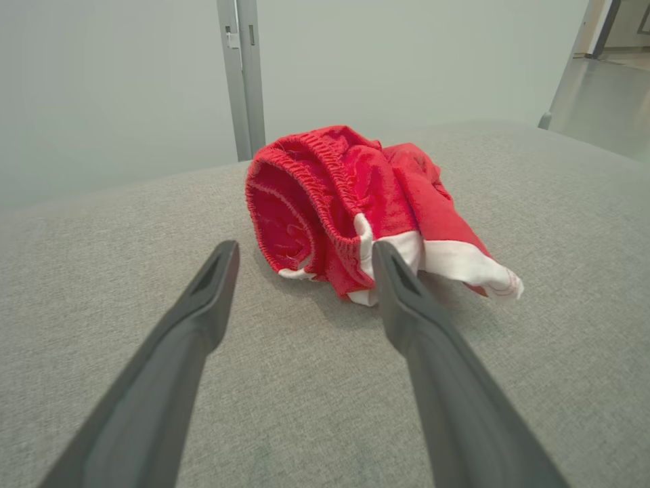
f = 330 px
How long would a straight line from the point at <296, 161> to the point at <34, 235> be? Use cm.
25.6
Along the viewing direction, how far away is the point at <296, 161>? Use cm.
19.4
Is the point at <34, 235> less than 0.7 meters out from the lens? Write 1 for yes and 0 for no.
1
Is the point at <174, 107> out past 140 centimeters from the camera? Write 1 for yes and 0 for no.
0
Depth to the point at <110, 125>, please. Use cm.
53.1
